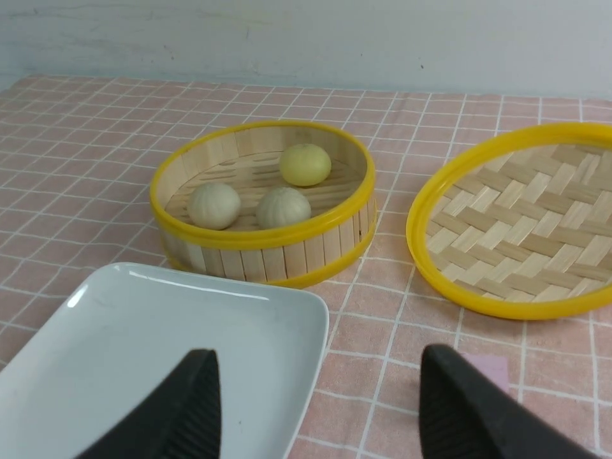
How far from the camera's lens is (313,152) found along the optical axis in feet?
1.987

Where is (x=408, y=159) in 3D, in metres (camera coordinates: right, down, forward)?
(0.122, -0.083, 0.692)

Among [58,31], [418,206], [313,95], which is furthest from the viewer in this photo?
[58,31]

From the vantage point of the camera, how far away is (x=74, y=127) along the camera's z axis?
88.8 centimetres

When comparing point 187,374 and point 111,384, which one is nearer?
point 187,374

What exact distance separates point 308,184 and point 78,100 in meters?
0.574

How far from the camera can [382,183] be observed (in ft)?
2.148

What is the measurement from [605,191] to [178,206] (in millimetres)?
406

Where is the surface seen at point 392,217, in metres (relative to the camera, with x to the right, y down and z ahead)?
(0.089, -0.012, 0.601)

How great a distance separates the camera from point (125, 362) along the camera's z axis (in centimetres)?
46.6

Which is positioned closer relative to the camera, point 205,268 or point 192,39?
point 205,268

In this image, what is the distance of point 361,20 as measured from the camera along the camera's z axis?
0.812 metres

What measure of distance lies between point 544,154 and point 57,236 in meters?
0.516

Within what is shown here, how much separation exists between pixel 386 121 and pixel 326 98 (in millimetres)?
125

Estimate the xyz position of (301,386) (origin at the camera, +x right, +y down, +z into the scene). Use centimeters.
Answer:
(-0.3, 11.5, 42.0)

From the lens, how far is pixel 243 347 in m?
0.465

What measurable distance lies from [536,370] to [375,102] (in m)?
0.504

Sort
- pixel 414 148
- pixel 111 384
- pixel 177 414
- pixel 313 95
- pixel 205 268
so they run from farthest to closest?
pixel 313 95
pixel 414 148
pixel 205 268
pixel 111 384
pixel 177 414

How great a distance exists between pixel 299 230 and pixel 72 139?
510 millimetres

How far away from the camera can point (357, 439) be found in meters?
0.392

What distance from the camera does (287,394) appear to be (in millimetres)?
420

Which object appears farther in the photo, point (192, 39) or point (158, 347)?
point (192, 39)

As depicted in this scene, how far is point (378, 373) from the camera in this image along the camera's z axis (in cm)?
43.4
